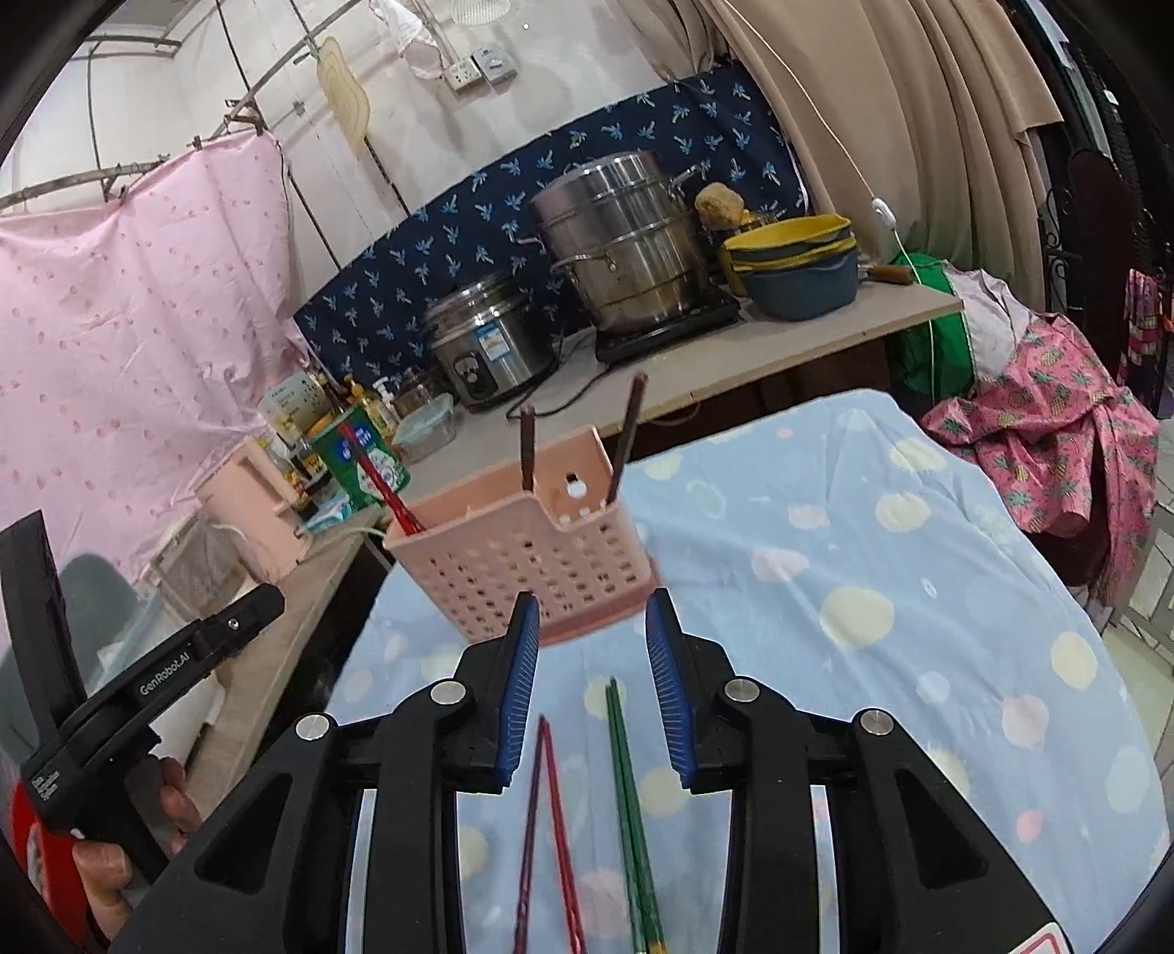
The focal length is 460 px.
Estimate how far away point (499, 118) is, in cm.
89.5
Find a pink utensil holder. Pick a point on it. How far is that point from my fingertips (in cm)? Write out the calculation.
Where the fingertips would meet: pixel (593, 619), depth: about 12.9 cm
Pink utensil holder: pixel (491, 541), depth: about 32.3 cm
Ahead = object depth - fingertip depth = 32.3 - 12.9 = 19.4 cm
Right of the fingertips: about -7.2 cm
Down from the fingertips: about -0.1 cm
Total distance = sqrt(ahead^2 + right^2 + down^2) = sqrt(19.4^2 + (-7.2)^2 + (-0.1)^2) = 20.7 cm
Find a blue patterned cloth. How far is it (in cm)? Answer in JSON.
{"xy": [365, 323], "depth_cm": 113.0}
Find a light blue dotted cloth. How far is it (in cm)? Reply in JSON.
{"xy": [858, 568], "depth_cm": 29.6}
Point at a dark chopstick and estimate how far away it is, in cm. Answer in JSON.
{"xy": [625, 435], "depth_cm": 27.5}
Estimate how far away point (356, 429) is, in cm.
73.8
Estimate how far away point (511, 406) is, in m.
0.92
